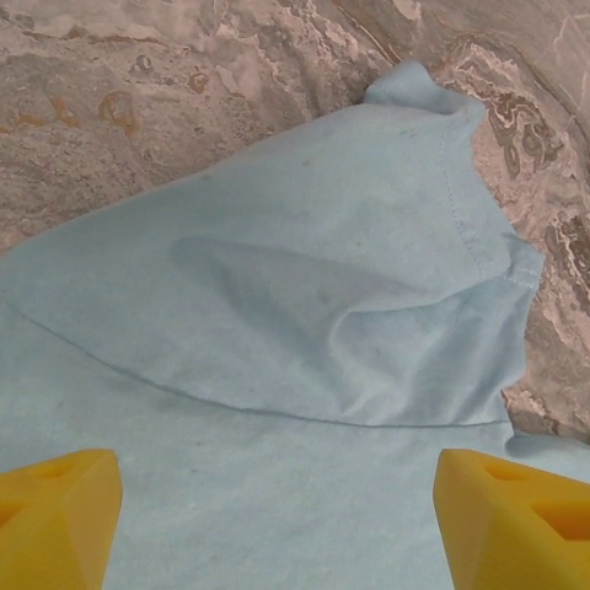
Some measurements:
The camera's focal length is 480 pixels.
Along the tool's pointing axis, how far past the tip is the cloth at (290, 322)?
A: 10 cm
B: 21 cm

A

